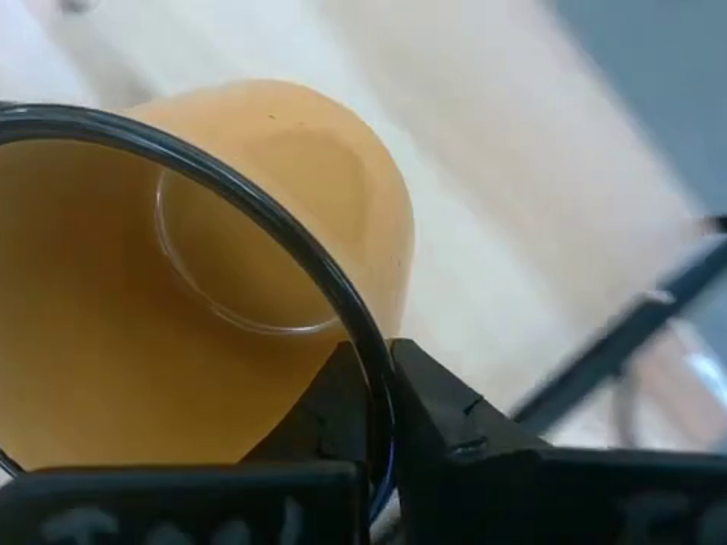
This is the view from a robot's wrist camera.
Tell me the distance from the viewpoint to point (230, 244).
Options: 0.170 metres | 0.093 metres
0.170 metres
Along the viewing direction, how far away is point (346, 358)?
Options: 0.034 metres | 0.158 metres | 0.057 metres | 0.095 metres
0.095 metres
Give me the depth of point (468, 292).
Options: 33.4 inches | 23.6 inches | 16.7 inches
16.7 inches
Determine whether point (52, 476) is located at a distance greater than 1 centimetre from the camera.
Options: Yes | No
Yes
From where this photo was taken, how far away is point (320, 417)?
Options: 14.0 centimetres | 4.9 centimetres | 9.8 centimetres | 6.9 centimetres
6.9 centimetres
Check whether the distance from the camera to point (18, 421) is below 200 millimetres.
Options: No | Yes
Yes
